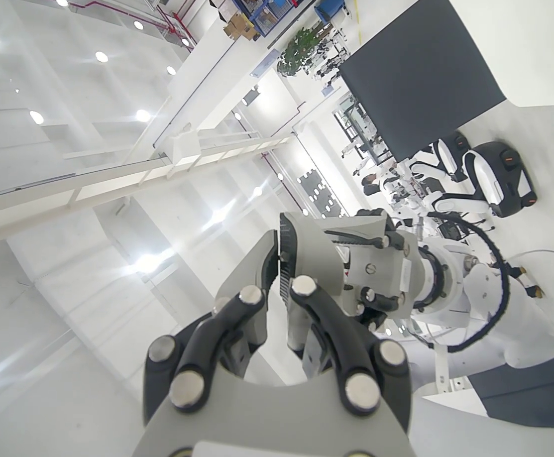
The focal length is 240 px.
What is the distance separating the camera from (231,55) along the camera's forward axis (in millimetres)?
4347

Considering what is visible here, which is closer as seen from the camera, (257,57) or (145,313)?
(145,313)

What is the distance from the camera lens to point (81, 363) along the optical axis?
8.602 ft

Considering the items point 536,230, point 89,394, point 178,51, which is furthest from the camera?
point 178,51

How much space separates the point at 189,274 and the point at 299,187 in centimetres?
426.8

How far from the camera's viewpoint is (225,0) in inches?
150.46

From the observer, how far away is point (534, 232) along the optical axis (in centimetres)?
236.2

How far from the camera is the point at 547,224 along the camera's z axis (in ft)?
6.83

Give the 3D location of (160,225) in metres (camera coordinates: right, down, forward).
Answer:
(-2.044, -0.044, 4.283)

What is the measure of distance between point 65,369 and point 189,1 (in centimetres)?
763.3

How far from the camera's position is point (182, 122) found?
521.1 cm

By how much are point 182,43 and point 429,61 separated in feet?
23.12

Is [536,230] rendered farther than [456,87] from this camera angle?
Yes

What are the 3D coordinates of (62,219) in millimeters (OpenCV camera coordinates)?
(-2779, -115, 2951)

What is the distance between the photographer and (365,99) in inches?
62.04

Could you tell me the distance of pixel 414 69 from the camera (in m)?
1.38

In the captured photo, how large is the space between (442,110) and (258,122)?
6.17 meters

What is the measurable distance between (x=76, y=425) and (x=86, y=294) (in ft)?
4.74

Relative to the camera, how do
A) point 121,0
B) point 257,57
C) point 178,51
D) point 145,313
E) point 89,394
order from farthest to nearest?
point 178,51, point 121,0, point 257,57, point 145,313, point 89,394

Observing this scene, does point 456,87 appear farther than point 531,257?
No

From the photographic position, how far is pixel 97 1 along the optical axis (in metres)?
4.56

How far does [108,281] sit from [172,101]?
3.99m

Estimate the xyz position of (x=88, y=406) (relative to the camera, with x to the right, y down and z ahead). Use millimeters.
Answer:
(-2165, 2053, 2511)
